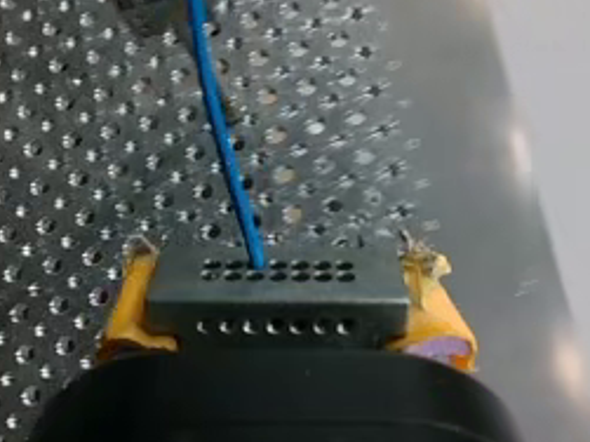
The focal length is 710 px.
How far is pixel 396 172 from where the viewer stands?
0.347 m

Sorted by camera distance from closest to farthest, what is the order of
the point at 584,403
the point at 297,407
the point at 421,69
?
the point at 297,407 → the point at 584,403 → the point at 421,69

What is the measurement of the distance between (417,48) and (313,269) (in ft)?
0.876

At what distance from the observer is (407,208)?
34.3 centimetres

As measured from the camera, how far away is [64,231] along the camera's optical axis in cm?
35.2

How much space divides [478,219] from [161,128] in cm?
16.3

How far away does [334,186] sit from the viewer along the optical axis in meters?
0.346

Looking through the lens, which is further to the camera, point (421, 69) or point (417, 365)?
point (421, 69)

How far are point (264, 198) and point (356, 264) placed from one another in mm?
236

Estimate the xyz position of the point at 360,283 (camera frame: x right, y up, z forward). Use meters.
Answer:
(0.011, -0.010, 0.113)

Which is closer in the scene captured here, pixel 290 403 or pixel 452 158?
pixel 290 403

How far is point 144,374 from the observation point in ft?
0.272

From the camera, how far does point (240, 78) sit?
1.183 feet

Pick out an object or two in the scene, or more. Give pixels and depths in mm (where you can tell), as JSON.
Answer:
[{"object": "limp blue cable", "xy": [222, 123]}, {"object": "rigid connector", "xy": [278, 283], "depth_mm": 113}]

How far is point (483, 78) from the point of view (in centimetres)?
35.4

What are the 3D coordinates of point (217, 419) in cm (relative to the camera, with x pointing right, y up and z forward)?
(-0.9, -2.2, 7.7)

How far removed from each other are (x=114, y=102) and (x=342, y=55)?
0.119m

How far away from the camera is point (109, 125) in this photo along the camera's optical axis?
14.30 inches
